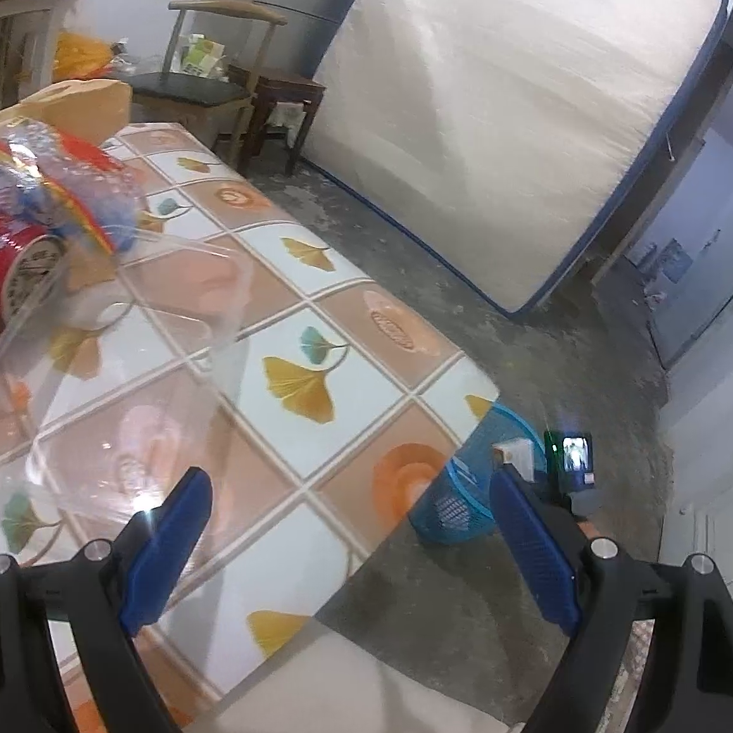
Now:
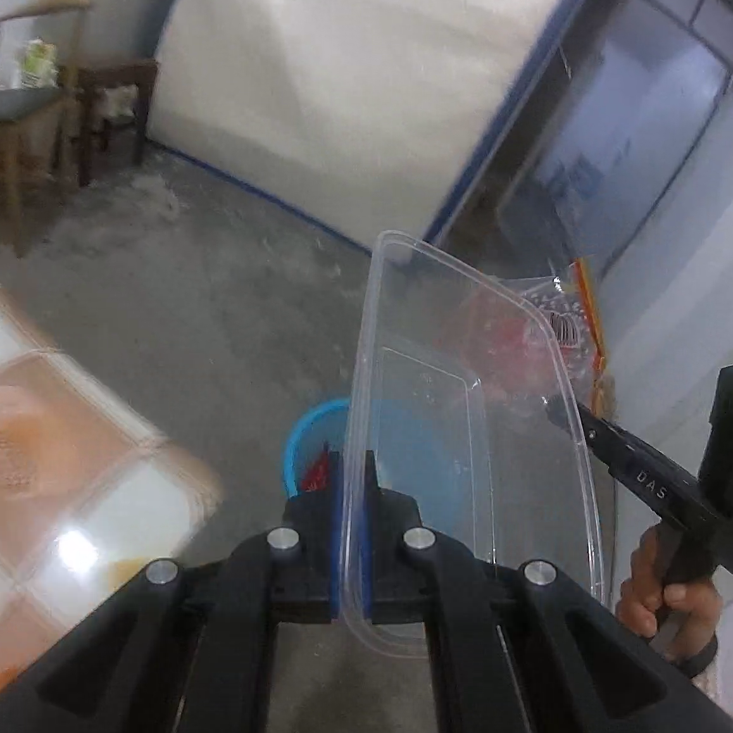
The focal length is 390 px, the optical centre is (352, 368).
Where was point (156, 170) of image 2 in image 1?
[305, 183]
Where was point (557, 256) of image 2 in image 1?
[640, 333]
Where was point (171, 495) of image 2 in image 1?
[481, 375]
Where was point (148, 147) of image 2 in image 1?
[297, 161]
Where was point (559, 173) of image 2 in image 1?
[651, 254]
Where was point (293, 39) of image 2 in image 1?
[445, 94]
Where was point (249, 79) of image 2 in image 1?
[401, 121]
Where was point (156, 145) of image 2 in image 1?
[304, 161]
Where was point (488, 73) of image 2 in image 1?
[607, 157]
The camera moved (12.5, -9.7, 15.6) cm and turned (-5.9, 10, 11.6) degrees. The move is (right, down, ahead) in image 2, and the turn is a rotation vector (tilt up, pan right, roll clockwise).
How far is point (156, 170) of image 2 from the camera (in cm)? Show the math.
Match in image 1: (305, 183)
Lens distortion: too large to triangulate
Depth ≈ 121.2 cm
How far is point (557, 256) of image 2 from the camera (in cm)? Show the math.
Match in image 1: (640, 333)
Lens distortion: too large to triangulate
Depth ≈ 225.2 cm
